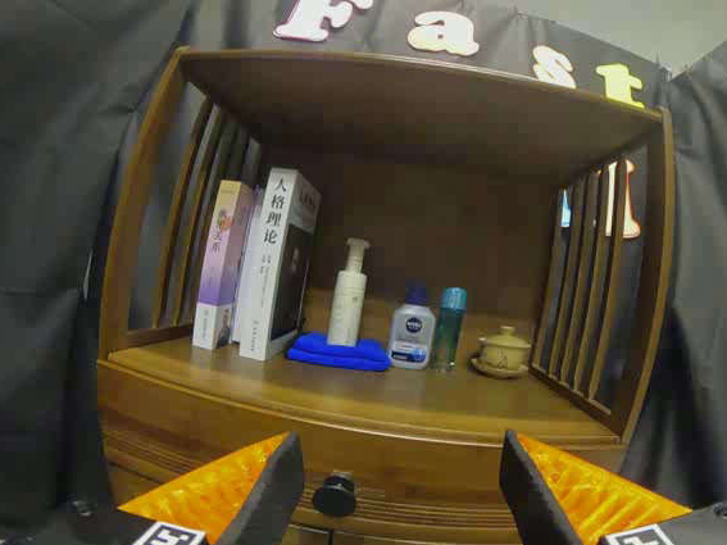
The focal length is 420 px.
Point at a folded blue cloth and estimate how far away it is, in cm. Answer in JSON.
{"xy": [339, 352], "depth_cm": 53.5}
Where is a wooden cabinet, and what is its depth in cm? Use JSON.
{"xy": [380, 462], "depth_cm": 32.8}
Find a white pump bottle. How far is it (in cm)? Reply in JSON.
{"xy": [349, 296], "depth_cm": 59.8}
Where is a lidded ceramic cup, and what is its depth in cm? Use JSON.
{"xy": [504, 352], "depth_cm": 60.4}
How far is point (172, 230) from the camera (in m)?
0.45
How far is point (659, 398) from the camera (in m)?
1.00
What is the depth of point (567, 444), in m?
0.35
